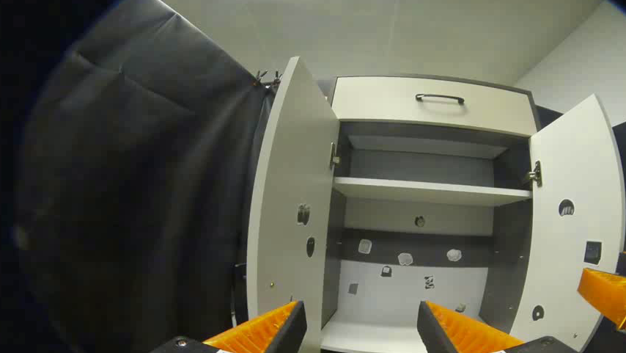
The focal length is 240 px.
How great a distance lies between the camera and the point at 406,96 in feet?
1.572

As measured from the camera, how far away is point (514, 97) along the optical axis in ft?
1.278

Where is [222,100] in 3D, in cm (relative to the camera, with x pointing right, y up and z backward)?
(-36.1, 33.4, -81.8)

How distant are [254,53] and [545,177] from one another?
7.382 ft

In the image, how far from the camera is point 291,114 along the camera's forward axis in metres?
0.304

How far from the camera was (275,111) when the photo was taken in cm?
27.9

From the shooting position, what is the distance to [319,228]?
425 millimetres

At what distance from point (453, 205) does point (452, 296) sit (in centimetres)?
32.1

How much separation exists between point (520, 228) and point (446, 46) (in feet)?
5.747

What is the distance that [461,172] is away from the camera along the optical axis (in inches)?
23.98

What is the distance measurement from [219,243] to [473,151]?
34.45 inches

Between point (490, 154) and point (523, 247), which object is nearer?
point (523, 247)

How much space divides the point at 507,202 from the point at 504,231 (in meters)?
0.096

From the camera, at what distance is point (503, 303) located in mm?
348

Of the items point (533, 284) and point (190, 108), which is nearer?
point (533, 284)

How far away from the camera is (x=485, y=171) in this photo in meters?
0.585

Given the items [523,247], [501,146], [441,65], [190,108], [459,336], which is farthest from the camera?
[441,65]

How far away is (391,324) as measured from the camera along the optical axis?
0.511 meters

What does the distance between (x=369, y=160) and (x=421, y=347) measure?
0.612m

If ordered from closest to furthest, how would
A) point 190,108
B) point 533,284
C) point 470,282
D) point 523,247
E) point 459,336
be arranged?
point 459,336 → point 533,284 → point 523,247 → point 470,282 → point 190,108

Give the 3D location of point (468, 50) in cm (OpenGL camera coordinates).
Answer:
(112.7, 120.5, -129.9)

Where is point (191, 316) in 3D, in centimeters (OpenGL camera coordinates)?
(-41.6, -46.2, -53.6)
